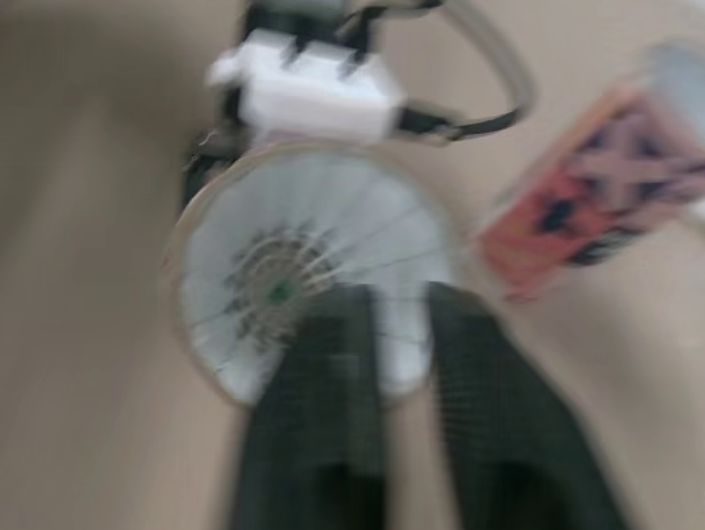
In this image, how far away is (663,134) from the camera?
0.719 feet

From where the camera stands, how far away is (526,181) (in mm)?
274

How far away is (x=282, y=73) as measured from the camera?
16.0cm

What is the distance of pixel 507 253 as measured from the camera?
0.981 feet

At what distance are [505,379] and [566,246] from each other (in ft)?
0.752

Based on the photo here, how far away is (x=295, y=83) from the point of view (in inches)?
6.21

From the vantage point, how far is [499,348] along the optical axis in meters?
0.074

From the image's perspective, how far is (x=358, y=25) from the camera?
22.5cm

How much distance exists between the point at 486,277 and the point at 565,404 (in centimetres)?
25.8

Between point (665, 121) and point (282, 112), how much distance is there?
6.40 inches

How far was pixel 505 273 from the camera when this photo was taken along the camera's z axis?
0.313 metres

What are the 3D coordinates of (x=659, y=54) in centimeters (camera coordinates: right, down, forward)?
(13.6, -9.3, 23.1)

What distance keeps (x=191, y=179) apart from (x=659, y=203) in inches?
8.10

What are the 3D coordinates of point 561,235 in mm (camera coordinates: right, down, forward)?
(109, -15, 275)

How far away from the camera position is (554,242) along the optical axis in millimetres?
281

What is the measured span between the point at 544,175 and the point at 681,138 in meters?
0.059

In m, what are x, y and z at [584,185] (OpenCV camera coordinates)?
(0.109, -0.037, 0.249)
